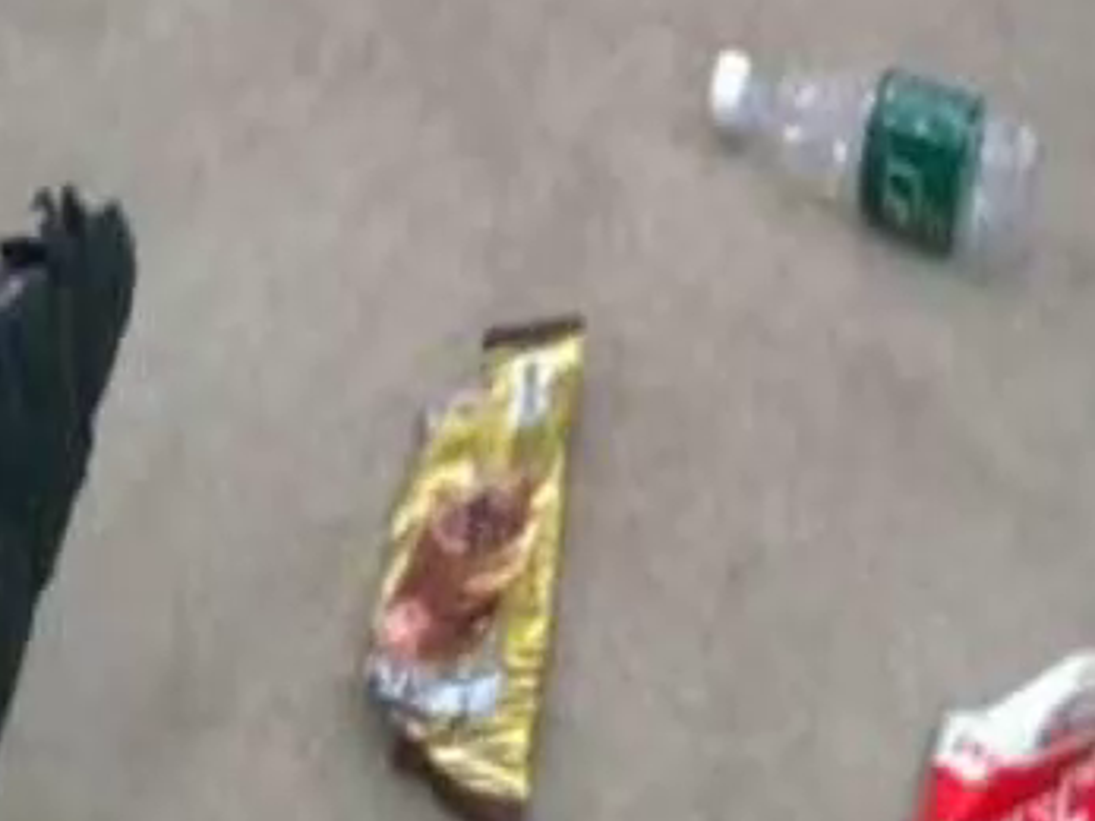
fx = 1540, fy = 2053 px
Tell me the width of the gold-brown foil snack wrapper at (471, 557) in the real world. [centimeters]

7.0 cm

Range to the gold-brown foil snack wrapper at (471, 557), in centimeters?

63.0 cm

